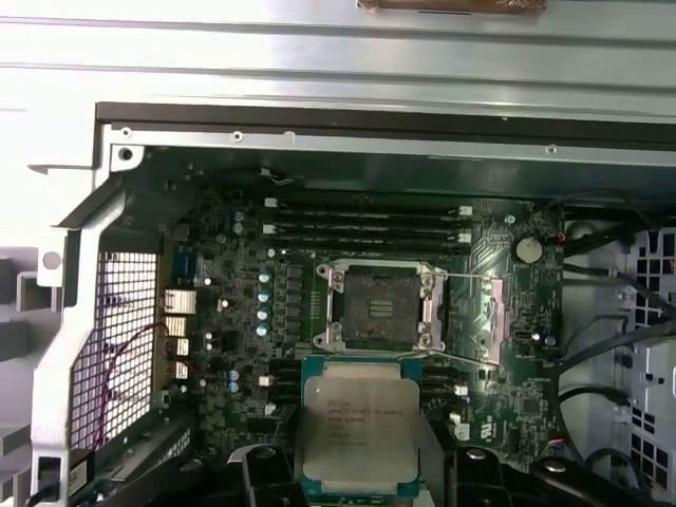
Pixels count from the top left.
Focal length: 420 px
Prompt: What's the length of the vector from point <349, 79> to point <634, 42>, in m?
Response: I'd say 0.245 m.

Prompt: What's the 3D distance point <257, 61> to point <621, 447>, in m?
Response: approx 0.442 m

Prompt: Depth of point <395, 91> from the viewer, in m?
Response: Approximately 0.356 m.

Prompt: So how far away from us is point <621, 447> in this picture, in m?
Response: Looks like 0.340 m.

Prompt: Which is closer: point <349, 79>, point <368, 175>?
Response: Point <368, 175> is nearer.

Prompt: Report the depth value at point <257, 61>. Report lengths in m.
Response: About 0.355 m.

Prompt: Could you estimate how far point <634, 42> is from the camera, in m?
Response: Close to 0.352 m.

